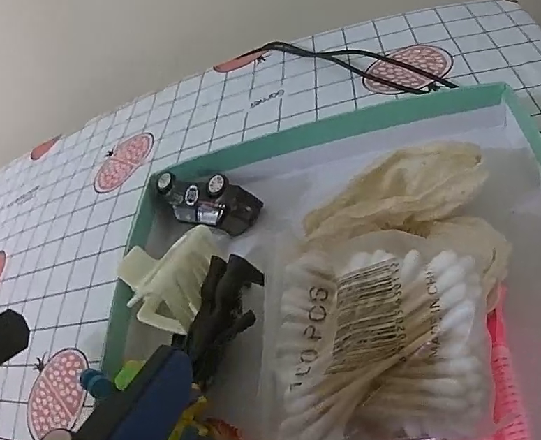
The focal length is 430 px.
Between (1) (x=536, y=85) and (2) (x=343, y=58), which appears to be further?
(2) (x=343, y=58)

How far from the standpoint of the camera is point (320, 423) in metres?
0.120

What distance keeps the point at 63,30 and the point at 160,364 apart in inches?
20.95

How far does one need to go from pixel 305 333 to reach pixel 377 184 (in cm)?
6.7

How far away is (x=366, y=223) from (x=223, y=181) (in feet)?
0.320

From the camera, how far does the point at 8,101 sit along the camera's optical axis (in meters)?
0.562

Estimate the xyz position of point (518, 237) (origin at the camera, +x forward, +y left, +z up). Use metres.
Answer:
(0.173, -0.113, -0.008)

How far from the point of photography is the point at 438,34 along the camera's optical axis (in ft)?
1.029

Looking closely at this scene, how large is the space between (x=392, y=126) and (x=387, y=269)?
13.7cm

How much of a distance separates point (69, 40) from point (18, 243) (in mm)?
273

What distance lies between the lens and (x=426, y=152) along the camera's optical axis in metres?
0.165

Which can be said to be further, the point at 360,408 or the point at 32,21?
the point at 32,21

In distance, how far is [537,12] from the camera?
1.275ft

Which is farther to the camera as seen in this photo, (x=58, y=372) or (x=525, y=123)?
(x=58, y=372)

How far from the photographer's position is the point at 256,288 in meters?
0.206

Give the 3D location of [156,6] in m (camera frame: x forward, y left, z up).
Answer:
(0.454, 0.146, 0.247)

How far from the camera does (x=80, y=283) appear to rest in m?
0.298

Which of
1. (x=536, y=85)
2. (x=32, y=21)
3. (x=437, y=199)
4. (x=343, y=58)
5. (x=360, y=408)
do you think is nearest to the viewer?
(x=360, y=408)

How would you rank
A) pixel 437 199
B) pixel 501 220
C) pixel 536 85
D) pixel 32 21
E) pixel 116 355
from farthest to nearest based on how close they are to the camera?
pixel 32 21 → pixel 536 85 → pixel 116 355 → pixel 501 220 → pixel 437 199

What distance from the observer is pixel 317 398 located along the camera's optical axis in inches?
4.82

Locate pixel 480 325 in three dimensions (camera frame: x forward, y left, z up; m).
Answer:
(0.106, -0.057, -0.030)

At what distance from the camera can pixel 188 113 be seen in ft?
1.257

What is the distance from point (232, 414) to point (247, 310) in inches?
1.96
